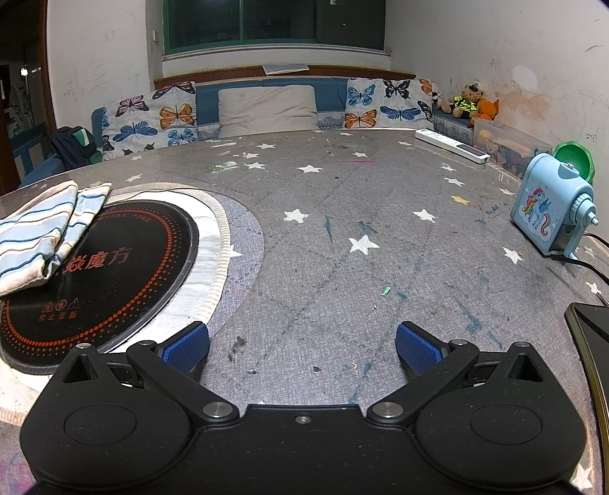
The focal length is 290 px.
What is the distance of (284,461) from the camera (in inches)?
1.64

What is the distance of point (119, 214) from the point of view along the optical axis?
0.28m

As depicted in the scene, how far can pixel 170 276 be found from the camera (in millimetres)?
196

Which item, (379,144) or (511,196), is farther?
(379,144)

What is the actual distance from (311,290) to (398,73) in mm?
2499

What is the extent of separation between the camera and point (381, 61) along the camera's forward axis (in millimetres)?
2259

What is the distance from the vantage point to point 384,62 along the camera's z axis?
2.27 meters

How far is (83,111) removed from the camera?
1.38 meters

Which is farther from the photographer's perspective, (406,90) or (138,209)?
(406,90)

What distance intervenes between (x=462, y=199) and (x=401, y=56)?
2.53 meters

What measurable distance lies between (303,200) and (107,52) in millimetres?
2010

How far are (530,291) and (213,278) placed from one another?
0.786 ft

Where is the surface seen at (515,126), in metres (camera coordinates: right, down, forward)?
(1.228, -0.715, 1.251)

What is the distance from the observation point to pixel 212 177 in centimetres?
33.9

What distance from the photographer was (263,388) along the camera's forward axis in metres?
0.13

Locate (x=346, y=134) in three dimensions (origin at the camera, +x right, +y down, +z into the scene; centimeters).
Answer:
(7.9, -21.1, 50.9)

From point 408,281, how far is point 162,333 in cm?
16.3

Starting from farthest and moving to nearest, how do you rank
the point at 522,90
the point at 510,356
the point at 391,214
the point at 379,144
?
the point at 522,90
the point at 379,144
the point at 391,214
the point at 510,356

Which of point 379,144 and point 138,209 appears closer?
point 138,209

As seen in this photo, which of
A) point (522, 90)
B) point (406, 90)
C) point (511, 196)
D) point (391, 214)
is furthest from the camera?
point (406, 90)

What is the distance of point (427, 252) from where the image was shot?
0.21 m

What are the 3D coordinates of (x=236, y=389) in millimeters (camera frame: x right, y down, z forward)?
(-33, 68, 126)

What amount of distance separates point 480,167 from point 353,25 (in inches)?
101.36
